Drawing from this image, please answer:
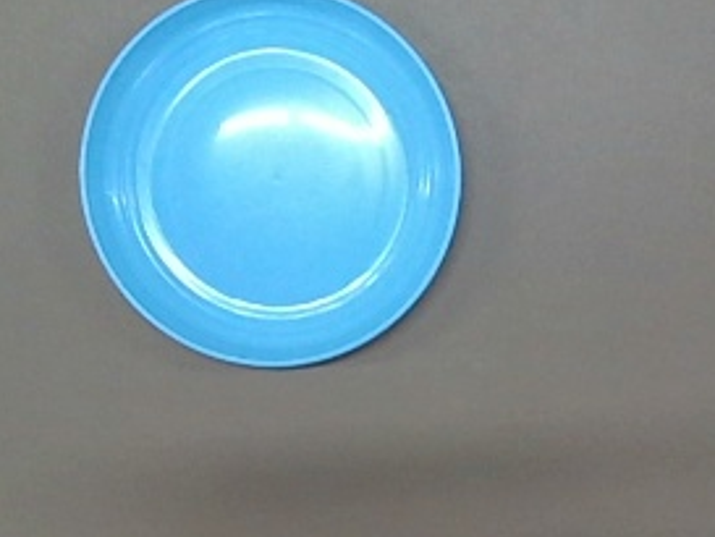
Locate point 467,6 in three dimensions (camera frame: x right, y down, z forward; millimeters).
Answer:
(59, -139, 549)

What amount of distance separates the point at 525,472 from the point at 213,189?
0.23 m

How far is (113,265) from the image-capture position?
1.789 ft

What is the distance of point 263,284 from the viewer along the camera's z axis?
55.8cm

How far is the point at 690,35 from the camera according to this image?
542 mm

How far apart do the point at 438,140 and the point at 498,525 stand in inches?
8.46

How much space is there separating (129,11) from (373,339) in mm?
218

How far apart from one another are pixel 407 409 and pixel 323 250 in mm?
99

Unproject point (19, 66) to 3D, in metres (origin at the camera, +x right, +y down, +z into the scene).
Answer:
(-0.181, -0.107, 0.566)

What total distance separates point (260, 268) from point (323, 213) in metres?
0.04

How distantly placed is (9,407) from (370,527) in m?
0.21

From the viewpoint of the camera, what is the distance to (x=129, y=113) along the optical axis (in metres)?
0.55

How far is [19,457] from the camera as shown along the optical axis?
575mm

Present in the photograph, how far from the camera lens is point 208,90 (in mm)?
556

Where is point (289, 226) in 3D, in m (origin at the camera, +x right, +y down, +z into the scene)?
(-0.036, -0.022, 0.557)

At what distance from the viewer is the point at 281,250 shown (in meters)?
0.56

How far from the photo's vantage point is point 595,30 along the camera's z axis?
54.5 cm

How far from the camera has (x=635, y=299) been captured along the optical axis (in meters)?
0.55
